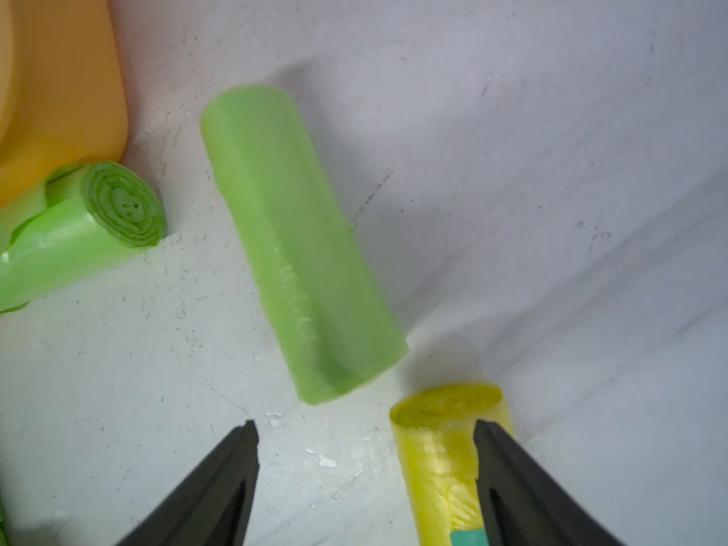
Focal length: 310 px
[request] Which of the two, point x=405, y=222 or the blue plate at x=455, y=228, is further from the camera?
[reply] I can't find the blue plate in this picture.
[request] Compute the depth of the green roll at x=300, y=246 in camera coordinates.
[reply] 5.2 inches
